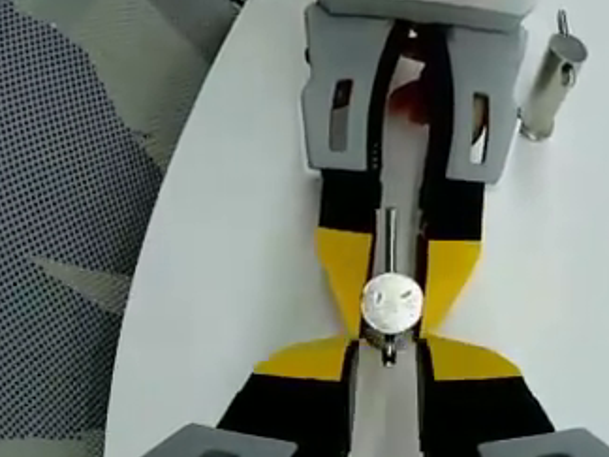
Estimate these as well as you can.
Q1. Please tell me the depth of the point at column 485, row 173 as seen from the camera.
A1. Around 0.132 meters.

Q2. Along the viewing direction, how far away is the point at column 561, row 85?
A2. Around 0.146 meters.

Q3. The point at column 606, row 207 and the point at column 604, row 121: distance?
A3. Around 0.060 meters.

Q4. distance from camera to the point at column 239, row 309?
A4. Around 0.190 meters.

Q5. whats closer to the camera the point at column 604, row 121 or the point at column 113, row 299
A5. The point at column 604, row 121.

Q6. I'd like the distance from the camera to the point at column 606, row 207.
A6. Around 0.166 meters.

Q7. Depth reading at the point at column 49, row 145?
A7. Around 0.198 meters.

